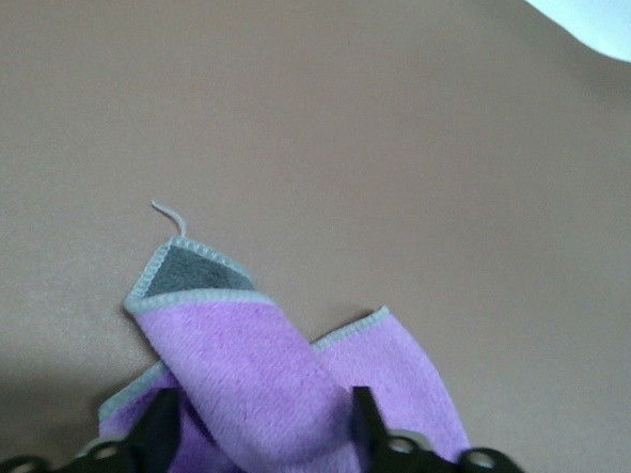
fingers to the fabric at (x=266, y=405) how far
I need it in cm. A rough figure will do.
2 cm
